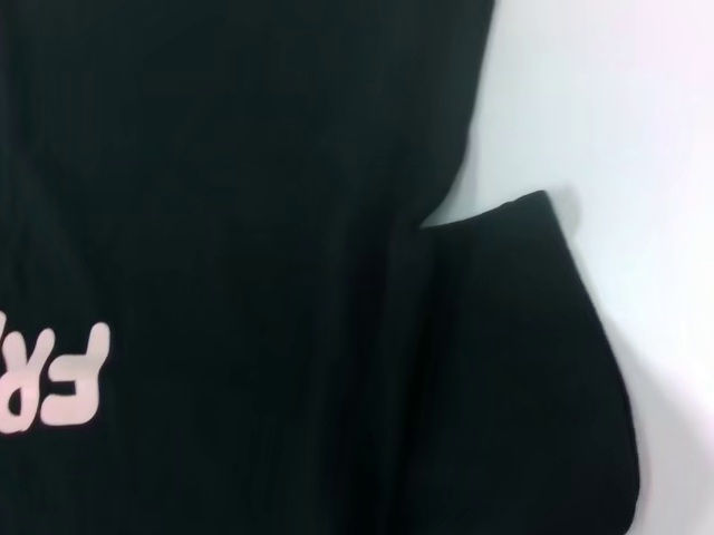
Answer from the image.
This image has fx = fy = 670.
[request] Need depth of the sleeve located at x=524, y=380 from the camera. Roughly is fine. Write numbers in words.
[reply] Twenty-three centimetres
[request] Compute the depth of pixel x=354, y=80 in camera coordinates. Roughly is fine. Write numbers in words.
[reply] Thirty centimetres
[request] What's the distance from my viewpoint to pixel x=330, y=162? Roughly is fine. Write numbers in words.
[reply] Twenty-nine centimetres
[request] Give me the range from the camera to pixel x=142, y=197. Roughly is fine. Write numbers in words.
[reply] Thirty-three centimetres
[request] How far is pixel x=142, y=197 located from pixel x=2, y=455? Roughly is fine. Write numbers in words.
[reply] Fourteen centimetres
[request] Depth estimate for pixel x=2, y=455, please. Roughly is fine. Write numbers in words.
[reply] Thirty-two centimetres
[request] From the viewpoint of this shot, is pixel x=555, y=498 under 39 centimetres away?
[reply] Yes
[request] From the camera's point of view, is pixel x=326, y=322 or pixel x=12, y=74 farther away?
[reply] Pixel x=12, y=74
